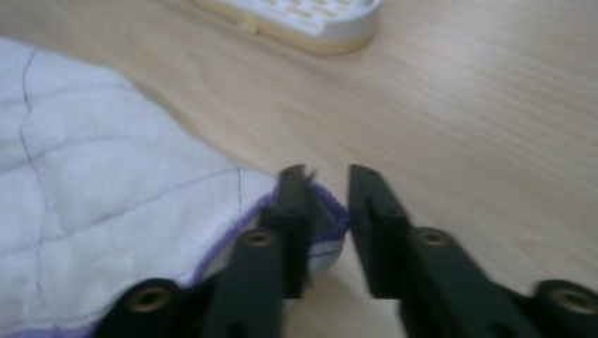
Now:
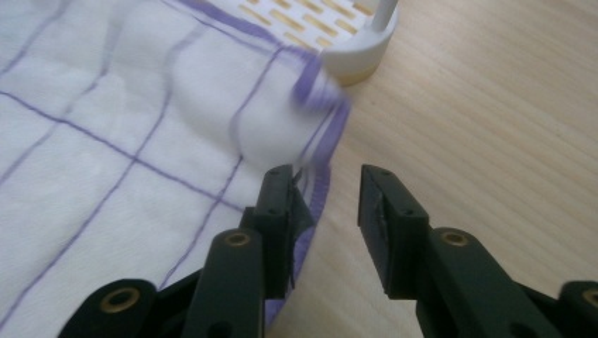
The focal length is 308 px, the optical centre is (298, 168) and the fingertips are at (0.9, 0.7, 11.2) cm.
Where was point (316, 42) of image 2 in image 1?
[322, 23]
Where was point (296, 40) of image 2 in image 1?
[307, 23]
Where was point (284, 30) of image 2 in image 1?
[297, 18]
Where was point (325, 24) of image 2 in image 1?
[328, 11]
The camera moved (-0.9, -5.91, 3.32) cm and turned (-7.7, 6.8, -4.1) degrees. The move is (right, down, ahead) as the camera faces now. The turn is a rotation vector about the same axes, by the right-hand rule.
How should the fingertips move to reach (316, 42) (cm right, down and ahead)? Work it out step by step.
Match in image 1: (322, 23)
Lens distortion: small
Without the rotation = (322, 23) rotated by (7.7, -6.8, 4.1) degrees = (298, -30)
Shift in y = -30 - 42 = -72 px
Pixels from centre = -30 - 168 = -198 px
Depth = (focal length · move down - pixels from centre · move ahead) / shift = (308 · (-5.91) - (-198) · 3.32) / (-72) = (-1820.28 - (-657.36)) / (-72) = -1162.92 / (-72) = 16.2 cm
Right of the camera = (x - centre x) · depth / focal length = (316 - 298) · 16.2 / 308 = 0.9 cm
Down from the camera = (y - centre y) · depth / focal length = (42 - 168) · 16.2 / 308 = -6.6 cm
From the fingertips = (right, down, depth) - fingertips = (0.9, -6.6, 16.2) - (0.9, 0.7, 11.2) = (0.0, -7.3, 5.0) cm
If I closed now, would that point be between the fingertips? no
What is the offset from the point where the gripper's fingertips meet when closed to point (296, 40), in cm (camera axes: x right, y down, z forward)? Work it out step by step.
Match in image 1: (307, 23)
Lens distortion: small
Without the rotation = (307, 23) rotated by (7.7, -6.8, 4.1) degrees = (282, -32)
Shift in y = -32 - 40 = -72 px
Pixels from centre = -32 - 168 = -200 px
Depth = (focal length · move down - pixels from centre · move ahead) / shift = (308 · (-5.91) - (-200) · 3.32) / (-72) = (-1820.28 - (-664)) / (-72) = -1156.28 / (-72) = 16.1 cm
Right of the camera = (x - centre x) · depth / focal length = (296 - 298) · 16.1 / 308 = -0.1 cm
Down from the camera = (y - centre y) · depth / focal length = (40 - 168) · 16.1 / 308 = -6.7 cm
From the fingertips = (right, down, depth) - fingertips = (-0.1, -6.7, 16.1) - (0.9, 0.7, 11.2) = (-1.0, -7.4, 4.9) cm
If I closed now, would that point be between the fingertips? no
